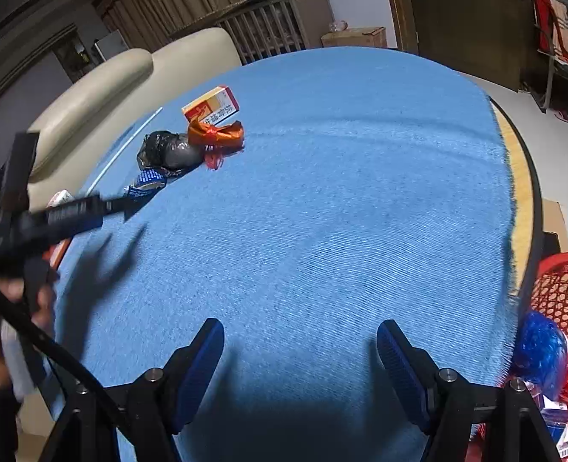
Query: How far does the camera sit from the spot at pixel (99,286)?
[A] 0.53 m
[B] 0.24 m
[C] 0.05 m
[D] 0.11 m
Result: B
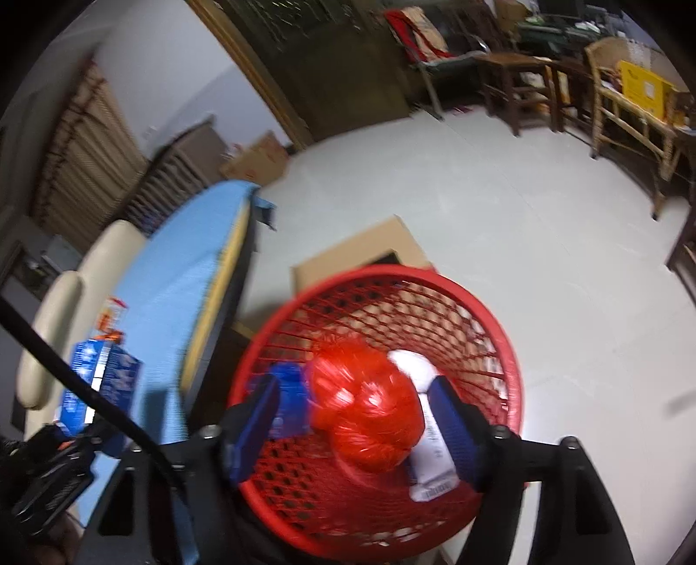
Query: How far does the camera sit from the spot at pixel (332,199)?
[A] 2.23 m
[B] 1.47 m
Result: B
